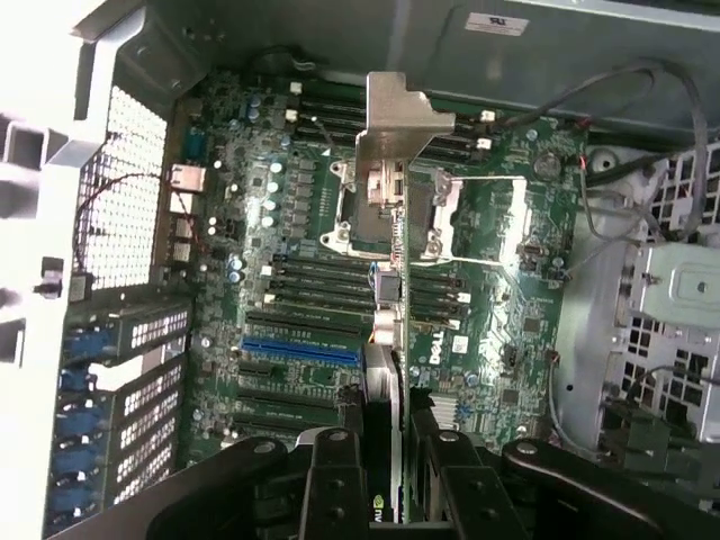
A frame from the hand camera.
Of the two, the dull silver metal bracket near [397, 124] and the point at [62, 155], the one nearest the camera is the dull silver metal bracket near [397, 124].
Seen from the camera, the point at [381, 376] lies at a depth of 142 mm.
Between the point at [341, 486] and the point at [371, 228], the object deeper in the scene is the point at [371, 228].
